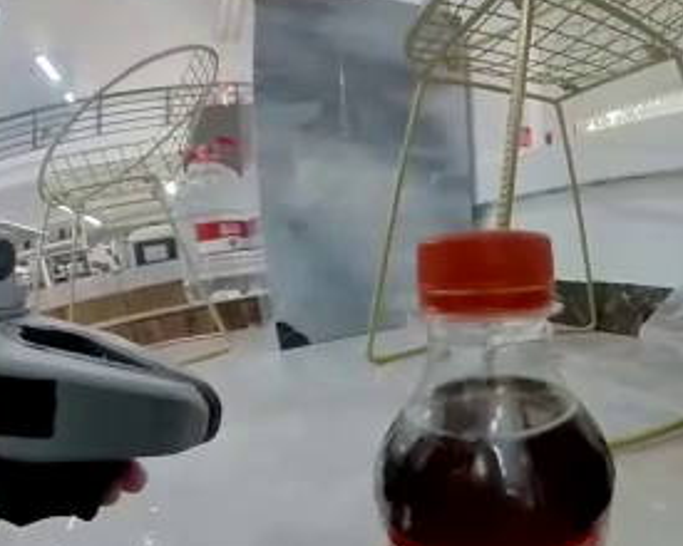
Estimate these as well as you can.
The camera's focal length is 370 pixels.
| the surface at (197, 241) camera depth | 49.9 inches |
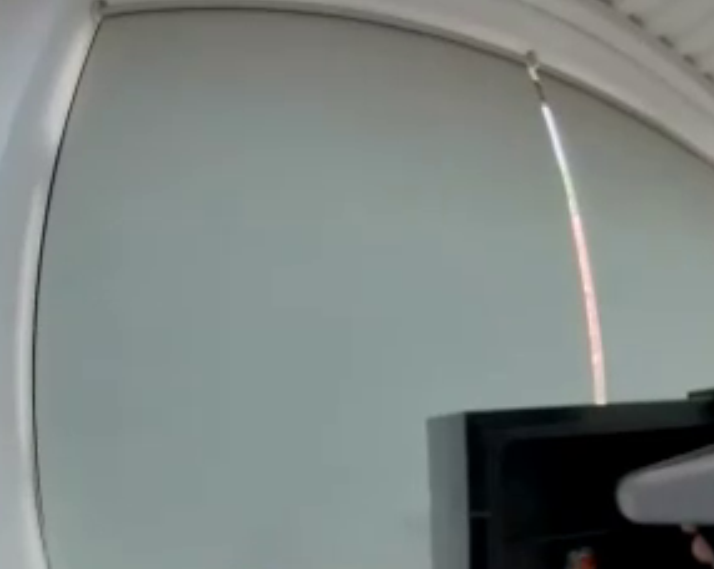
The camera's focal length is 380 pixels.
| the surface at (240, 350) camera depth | 34.1 inches |
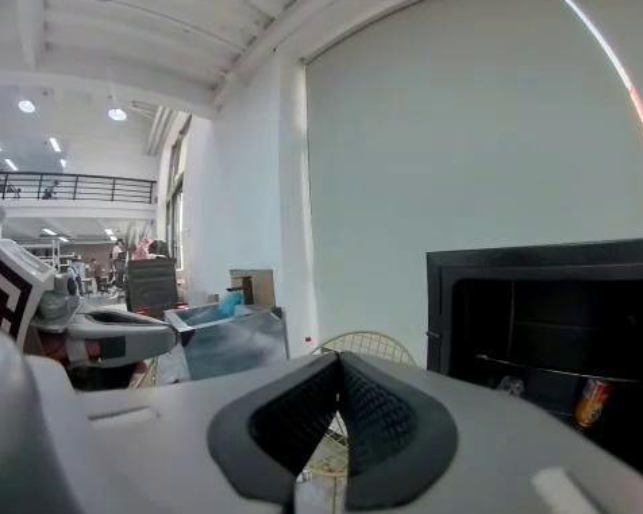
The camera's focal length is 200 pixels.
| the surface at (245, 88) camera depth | 52.8 inches |
